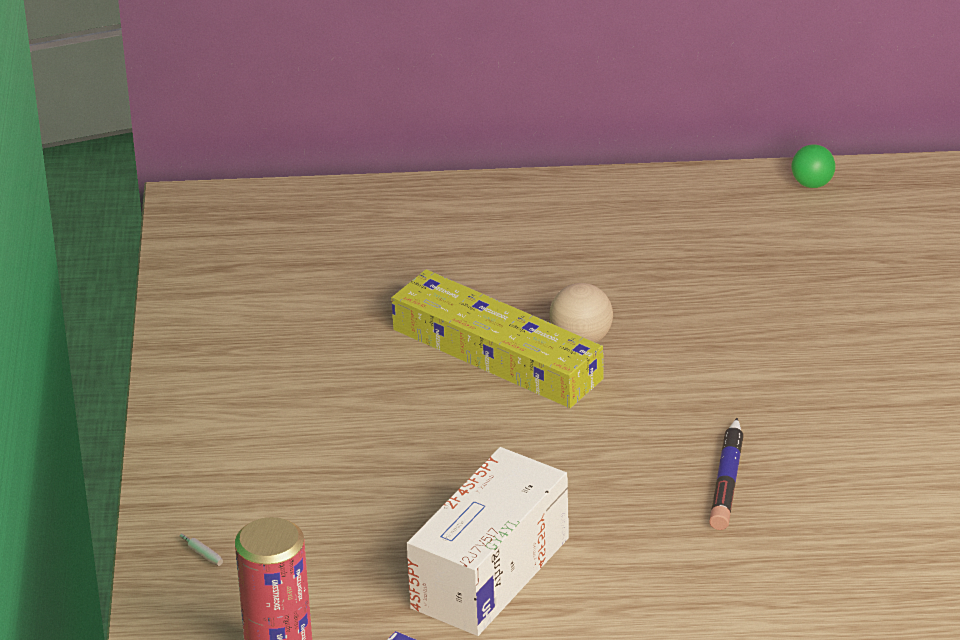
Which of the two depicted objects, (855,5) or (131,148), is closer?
(855,5)

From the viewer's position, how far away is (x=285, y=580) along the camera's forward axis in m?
2.916

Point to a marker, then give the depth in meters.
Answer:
(726,477), 3.139 meters

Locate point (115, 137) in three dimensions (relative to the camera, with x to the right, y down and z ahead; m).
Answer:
(-0.472, -0.236, 4.952)

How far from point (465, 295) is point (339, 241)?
0.180 meters

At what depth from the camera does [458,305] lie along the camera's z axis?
3.298 meters

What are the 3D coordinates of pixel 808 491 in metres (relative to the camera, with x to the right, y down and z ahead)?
(0.270, 0.141, 3.146)

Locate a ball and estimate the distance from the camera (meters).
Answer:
(813, 166), 3.452 meters

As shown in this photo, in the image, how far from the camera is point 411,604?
9.991 feet

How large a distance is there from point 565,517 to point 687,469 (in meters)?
0.137

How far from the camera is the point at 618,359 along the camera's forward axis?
3292 mm

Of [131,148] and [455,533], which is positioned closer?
[455,533]

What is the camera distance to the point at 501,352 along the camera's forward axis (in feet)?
10.688

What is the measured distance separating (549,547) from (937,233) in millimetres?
553

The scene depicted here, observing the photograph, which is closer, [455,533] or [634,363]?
[455,533]

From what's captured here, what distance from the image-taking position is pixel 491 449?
320.2cm

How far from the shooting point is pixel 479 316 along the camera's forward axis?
3.285m

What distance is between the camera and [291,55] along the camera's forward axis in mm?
3484

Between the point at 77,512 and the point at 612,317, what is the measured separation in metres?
0.662
